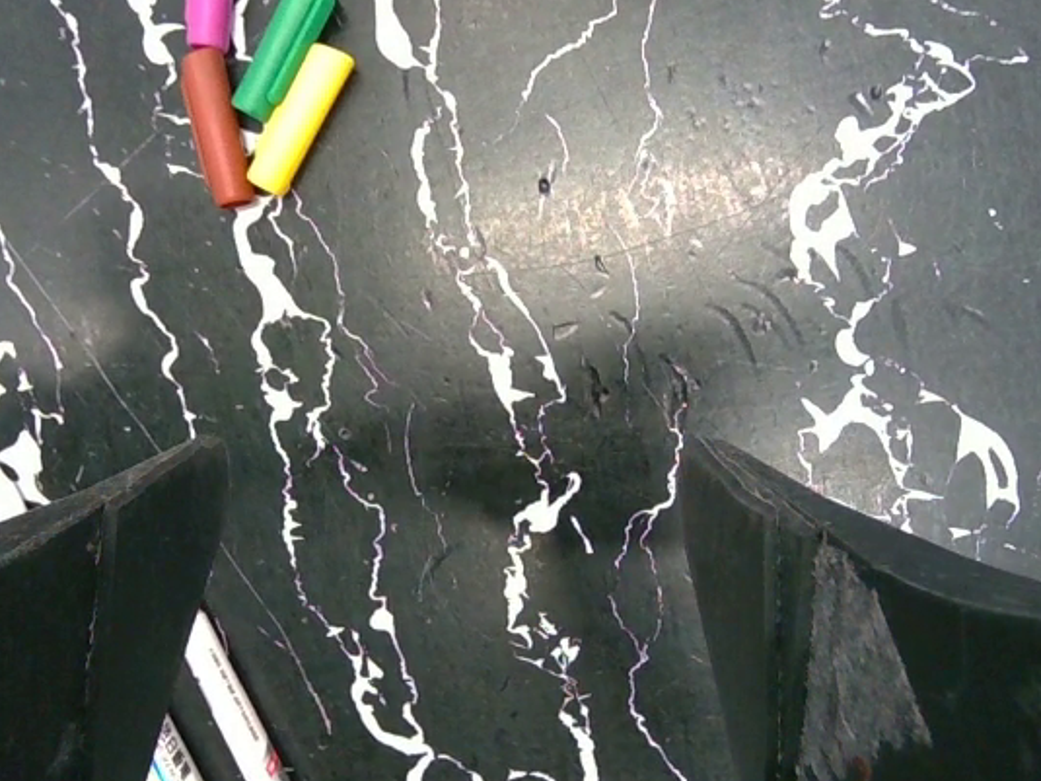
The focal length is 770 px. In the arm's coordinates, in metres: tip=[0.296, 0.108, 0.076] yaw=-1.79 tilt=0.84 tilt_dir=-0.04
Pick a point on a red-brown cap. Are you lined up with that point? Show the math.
Red-brown cap: at (205, 74)
Spot straight below the gripper: (502, 413)
Gap right in the image: about -0.079 m
Gap up in the image: about 0.091 m
Image right, in the arm's axes = (cos(yaw), sin(yaw)) = (cos(-1.79), sin(-1.79)) = (-0.217, -0.976)
Image up, in the arm's axes = (-sin(yaw), cos(yaw)) = (0.976, -0.217)
Move = gap right * image right + gap up * image up = -0.079 * (-0.217, -0.976) + 0.091 * (0.976, -0.217) = (0.106, 0.057) m
Goal = tip + move = (0.296, 0.108) + (0.106, 0.057) = (0.402, 0.165) m
Length of the move = sqrt(0.106^2 + 0.057^2) = 0.120 m
Lined up (within 0.02 m)? 0.120 >= 0.02, so no
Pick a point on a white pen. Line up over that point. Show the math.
White pen: at (230, 707)
Spot straight below the gripper: (502, 413)
Gap right in the image: about -0.078 m
Gap up in the image: about -0.087 m
Image right, in the arm's axes = (cos(yaw), sin(yaw)) = (cos(-1.79), sin(-1.79)) = (-0.217, -0.976)
Image up, in the arm's axes = (-sin(yaw), cos(yaw)) = (0.976, -0.217)
Move = gap right * image right + gap up * image up = -0.078 * (-0.217, -0.976) + (-0.087) * (0.976, -0.217) = (-0.068, 0.095) m
Goal = tip + move = (0.296, 0.108) + (-0.068, 0.095) = (0.228, 0.203) m
Length of the move = sqrt((-0.068)^2 + 0.095^2) = 0.117 m
Lined up already (within 0.02 m)? 0.117 >= 0.02, so no
